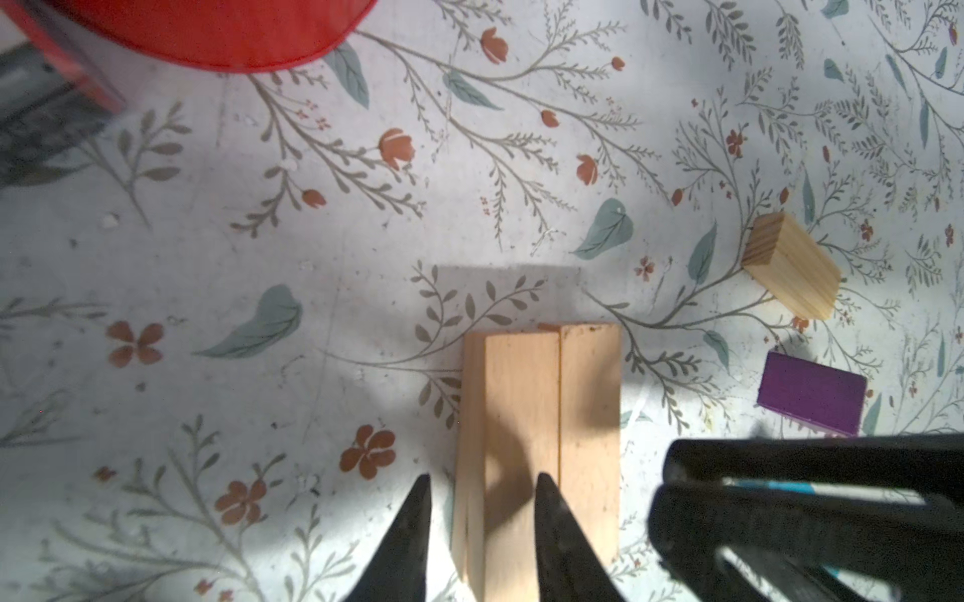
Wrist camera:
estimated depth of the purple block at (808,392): 18 centimeters
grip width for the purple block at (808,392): 3 centimeters
